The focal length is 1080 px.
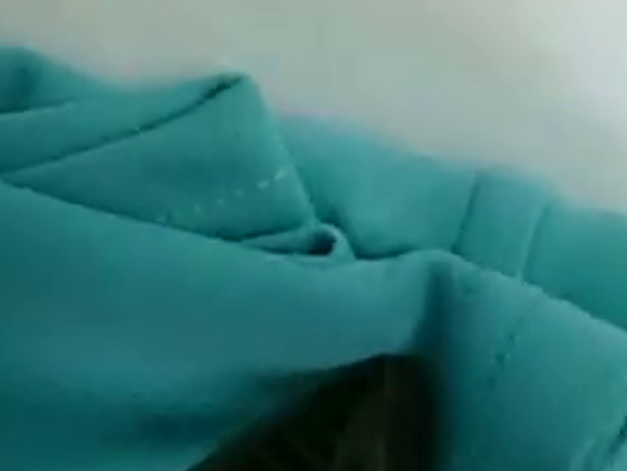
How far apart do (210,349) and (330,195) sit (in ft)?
0.08

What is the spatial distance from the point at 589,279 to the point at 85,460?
0.218ft

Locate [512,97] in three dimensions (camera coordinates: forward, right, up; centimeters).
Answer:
(12.8, 2.4, 1.7)

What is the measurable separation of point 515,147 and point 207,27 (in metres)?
0.04

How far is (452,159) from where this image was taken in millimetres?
132

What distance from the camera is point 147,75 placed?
134 mm

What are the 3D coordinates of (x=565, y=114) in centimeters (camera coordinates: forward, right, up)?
(12.8, 3.0, 1.5)

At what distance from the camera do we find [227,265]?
0.13 m

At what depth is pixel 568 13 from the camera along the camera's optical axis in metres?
0.12

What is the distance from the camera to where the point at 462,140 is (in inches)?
5.16

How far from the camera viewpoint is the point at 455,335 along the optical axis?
12.7 cm

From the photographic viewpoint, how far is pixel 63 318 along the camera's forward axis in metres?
0.13

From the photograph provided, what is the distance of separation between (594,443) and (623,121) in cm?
3.8

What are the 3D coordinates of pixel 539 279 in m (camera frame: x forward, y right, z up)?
(0.131, 0.028, -0.005)

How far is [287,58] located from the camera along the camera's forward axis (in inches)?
5.14

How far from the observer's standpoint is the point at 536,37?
12.4 cm
